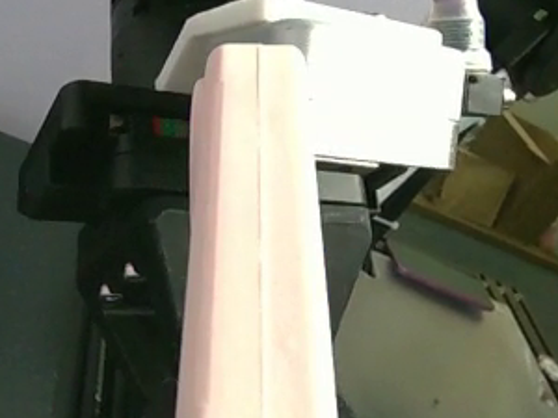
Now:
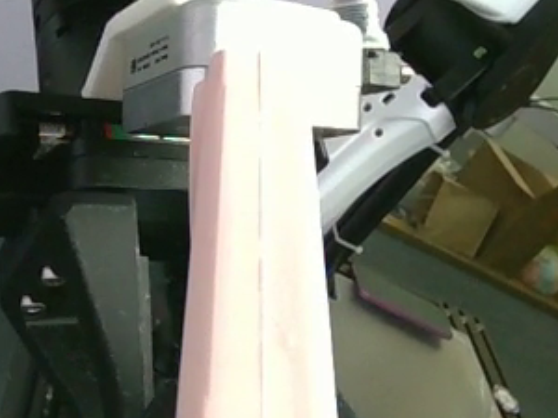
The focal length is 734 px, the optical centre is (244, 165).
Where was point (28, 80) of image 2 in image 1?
[49, 72]
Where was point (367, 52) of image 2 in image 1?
moved
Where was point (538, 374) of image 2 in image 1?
out of view
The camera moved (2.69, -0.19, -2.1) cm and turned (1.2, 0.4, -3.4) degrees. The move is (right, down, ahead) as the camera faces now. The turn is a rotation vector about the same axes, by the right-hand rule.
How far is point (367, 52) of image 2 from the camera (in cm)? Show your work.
Match in image 1: it moved, so can't triangulate
Depth ~ 15.7 cm
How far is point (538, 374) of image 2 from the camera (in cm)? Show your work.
Match in image 1: out of view, so can't triangulate
Depth ~ 285.9 cm
